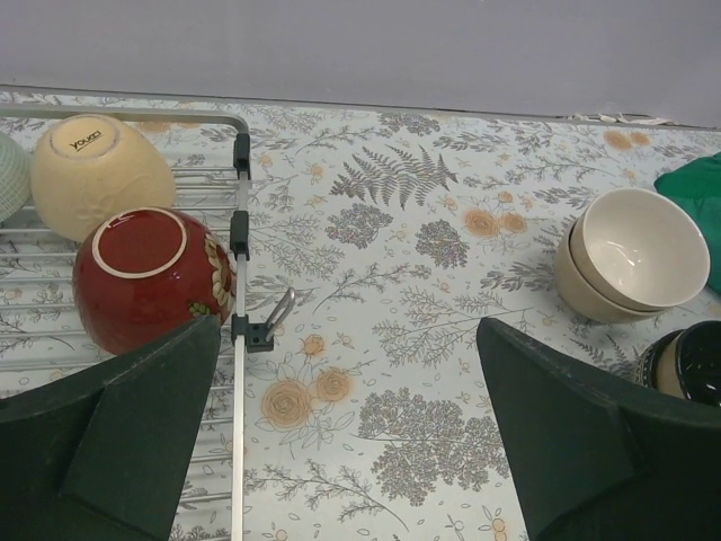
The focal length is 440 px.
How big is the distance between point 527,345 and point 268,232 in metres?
0.356

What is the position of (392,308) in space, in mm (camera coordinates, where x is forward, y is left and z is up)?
(416, -38, -31)

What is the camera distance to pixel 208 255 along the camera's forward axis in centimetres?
30.8

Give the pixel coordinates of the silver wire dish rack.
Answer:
(240, 192)

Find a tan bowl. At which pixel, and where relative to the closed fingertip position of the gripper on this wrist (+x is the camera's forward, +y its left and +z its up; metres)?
[97, 169], offset (0.173, 0.186, 0.095)

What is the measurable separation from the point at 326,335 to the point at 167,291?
0.149 metres

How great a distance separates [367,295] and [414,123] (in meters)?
0.265

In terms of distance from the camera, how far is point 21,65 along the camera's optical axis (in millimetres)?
498

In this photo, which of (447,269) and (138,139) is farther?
(447,269)

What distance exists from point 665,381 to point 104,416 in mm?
386

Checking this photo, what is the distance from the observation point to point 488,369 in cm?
14.1

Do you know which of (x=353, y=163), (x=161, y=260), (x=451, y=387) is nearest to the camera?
(x=161, y=260)

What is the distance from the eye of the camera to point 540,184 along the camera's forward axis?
0.540 meters

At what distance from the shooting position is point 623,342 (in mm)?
436

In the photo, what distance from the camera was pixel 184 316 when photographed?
0.296m

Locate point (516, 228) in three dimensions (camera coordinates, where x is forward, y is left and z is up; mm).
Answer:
(494, -185, 52)

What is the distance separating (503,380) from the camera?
12.7cm

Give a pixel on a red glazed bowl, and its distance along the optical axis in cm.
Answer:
(141, 276), 27.6 cm

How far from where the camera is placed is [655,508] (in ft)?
0.214
